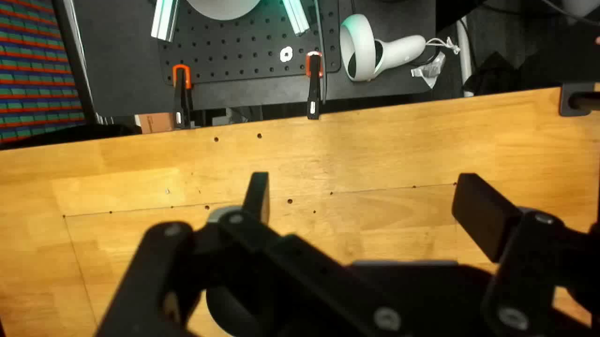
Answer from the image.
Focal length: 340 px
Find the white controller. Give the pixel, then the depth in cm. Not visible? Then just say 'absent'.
(x=360, y=46), 49.7 cm

